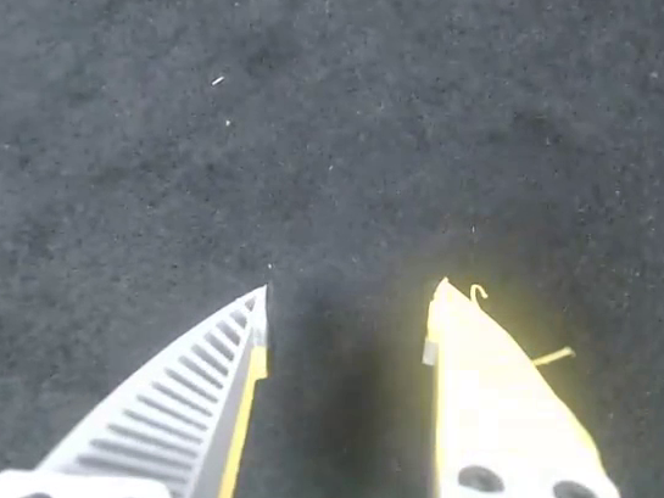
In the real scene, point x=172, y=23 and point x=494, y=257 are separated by 101mm, point to point.
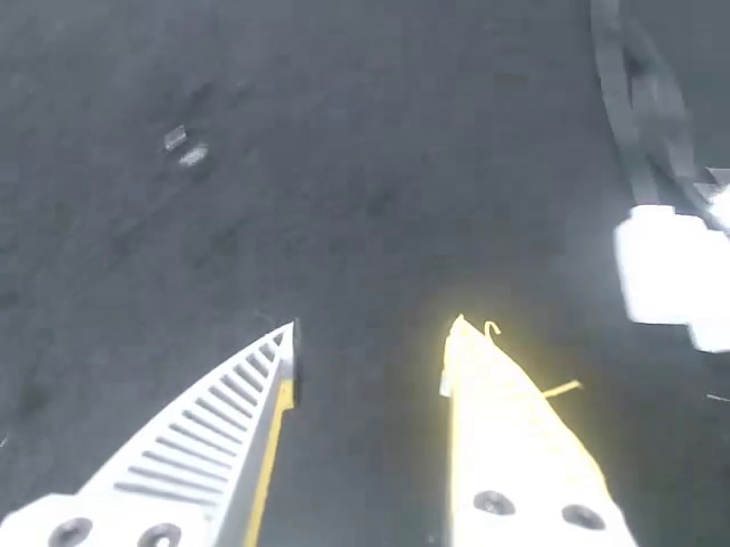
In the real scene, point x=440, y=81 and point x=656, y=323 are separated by 148mm, point to point.
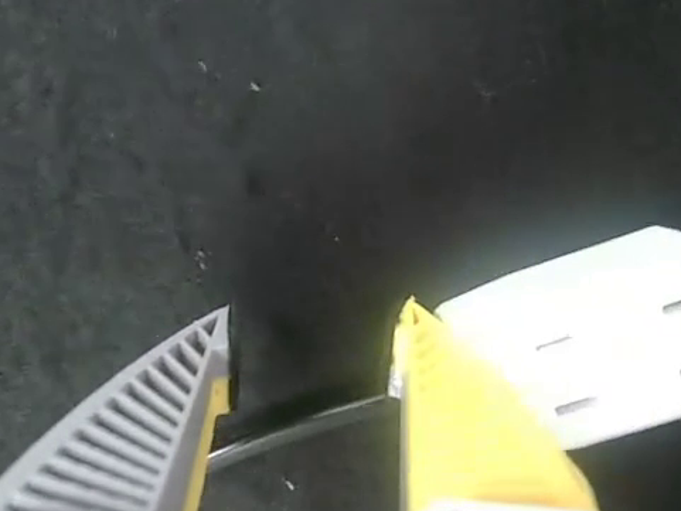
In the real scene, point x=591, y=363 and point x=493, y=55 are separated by 60mm, point to point.
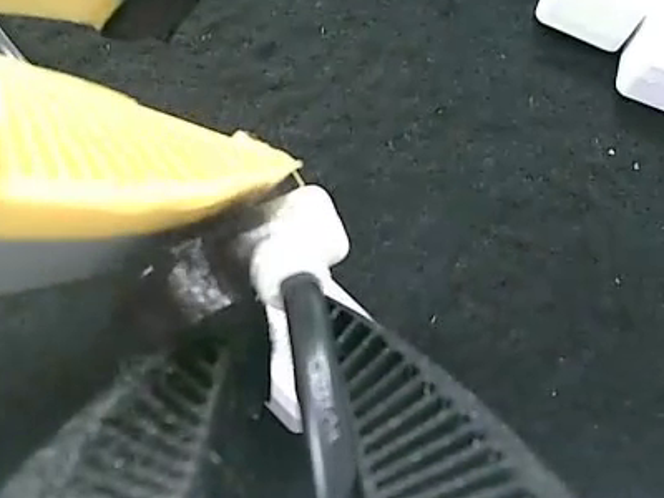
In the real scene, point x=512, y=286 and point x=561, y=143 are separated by 50mm, point to point.
